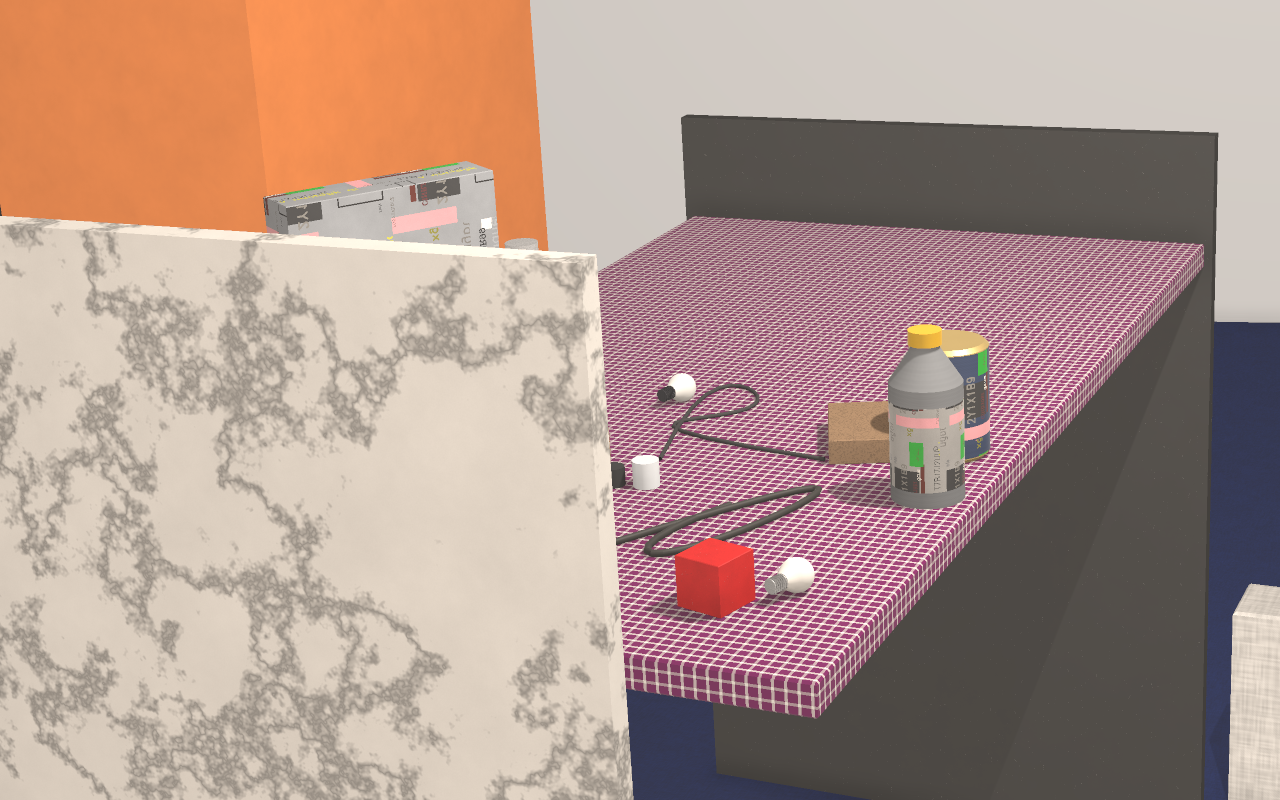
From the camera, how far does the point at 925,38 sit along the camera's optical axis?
17.334 feet

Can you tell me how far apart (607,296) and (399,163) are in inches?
21.03

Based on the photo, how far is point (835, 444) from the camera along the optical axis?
2094 millimetres

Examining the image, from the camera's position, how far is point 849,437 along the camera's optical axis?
2.098 m

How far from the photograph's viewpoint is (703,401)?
2301mm

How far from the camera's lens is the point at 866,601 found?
5.896 ft

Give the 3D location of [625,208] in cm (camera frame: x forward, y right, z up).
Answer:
(561.0, -3.6, 47.8)

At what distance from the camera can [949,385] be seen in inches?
76.79

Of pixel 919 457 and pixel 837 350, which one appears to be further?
pixel 837 350

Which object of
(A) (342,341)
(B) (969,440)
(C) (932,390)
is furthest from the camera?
(B) (969,440)

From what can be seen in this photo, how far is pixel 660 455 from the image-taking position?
2.141 meters

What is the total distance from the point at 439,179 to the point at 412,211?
38 mm

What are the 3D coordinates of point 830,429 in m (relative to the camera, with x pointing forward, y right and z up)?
(2.122, 0.180, -0.028)

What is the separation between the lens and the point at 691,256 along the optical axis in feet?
9.368

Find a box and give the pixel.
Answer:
[858,432]

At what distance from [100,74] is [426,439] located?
1.719 metres

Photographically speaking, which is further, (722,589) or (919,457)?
(919,457)

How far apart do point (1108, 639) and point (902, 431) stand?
3.708ft

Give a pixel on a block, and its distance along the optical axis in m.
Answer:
[715, 577], 1.773 m
